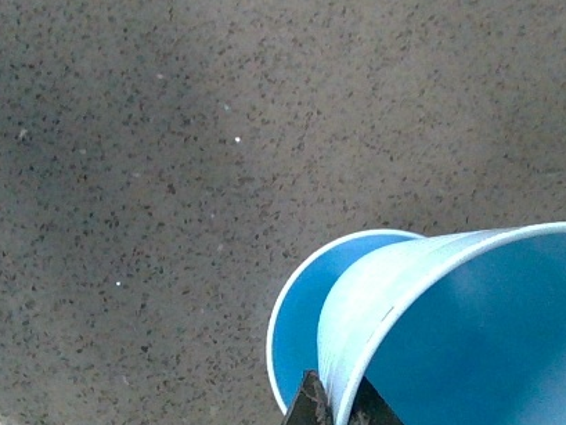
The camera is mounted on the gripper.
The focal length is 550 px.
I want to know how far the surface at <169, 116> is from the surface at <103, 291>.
Best guess: 85 mm.

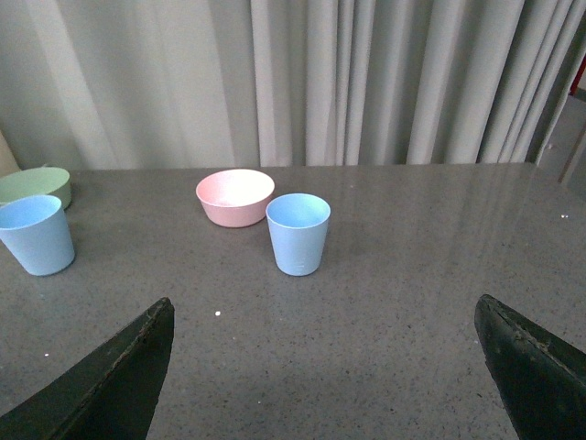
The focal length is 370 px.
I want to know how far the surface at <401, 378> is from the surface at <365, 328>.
Best guess: 63 mm.

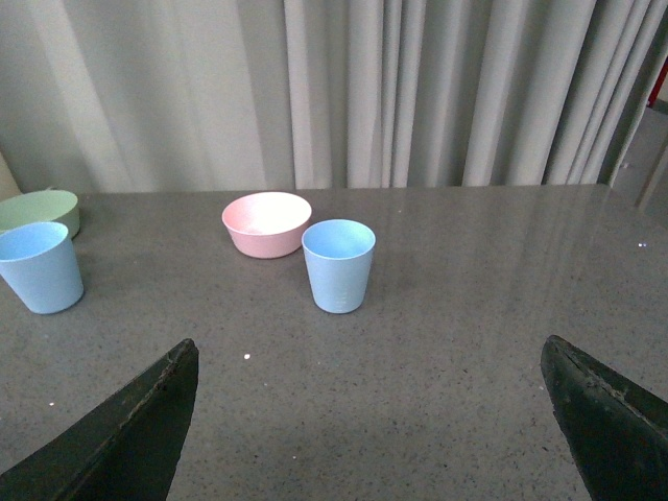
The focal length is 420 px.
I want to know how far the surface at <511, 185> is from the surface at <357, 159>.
Best guess: 285 mm.

